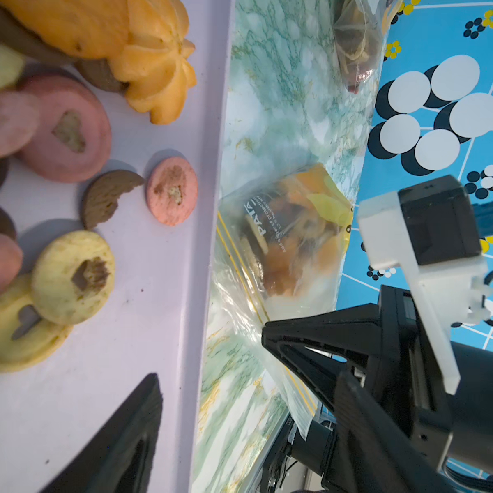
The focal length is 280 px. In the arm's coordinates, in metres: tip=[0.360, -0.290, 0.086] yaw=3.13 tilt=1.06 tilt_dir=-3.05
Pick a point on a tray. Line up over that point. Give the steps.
Tray: at (18, 423)
Where the gripper would land: (113, 320)
Gap right in the image: about -0.042 m
Gap up in the image: about -0.015 m
Image right, in the arm's axes = (cos(yaw), sin(yaw)) = (cos(3.13), sin(3.13)) = (-1.000, 0.012)
Image up, in the arm's axes = (-sin(yaw), cos(yaw)) = (-0.012, -1.000)
Move = gap right * image right + gap up * image up = -0.042 * (-1.000, 0.012) + (-0.015) * (-0.012, -1.000) = (0.042, 0.014) m
New position = tip + move = (0.360, -0.290) + (0.042, 0.014) = (0.402, -0.276) m
Distance to move = sqrt(0.042^2 + 0.014^2) = 0.044 m
Lined up to begin with (within 0.02 m)? 0.044 >= 0.02, so no
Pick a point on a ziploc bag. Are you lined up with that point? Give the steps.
Ziploc bag: at (284, 220)
Where the gripper would land: (113, 320)
Gap right in the image: about 0.136 m
Gap up in the image: about 0.009 m
Image right, in the arm's axes = (cos(yaw), sin(yaw)) = (cos(3.13), sin(3.13)) = (-1.000, 0.012)
Image up, in the arm's axes = (-sin(yaw), cos(yaw)) = (-0.012, -1.000)
Move = gap right * image right + gap up * image up = 0.136 * (-1.000, 0.012) + 0.009 * (-0.012, -1.000) = (-0.136, -0.007) m
New position = tip + move = (0.360, -0.290) + (-0.136, -0.007) = (0.224, -0.297) m
Distance to move = sqrt((-0.136)^2 + (-0.007)^2) = 0.136 m
Lined up (within 0.02 m)? 0.136 >= 0.02, so no
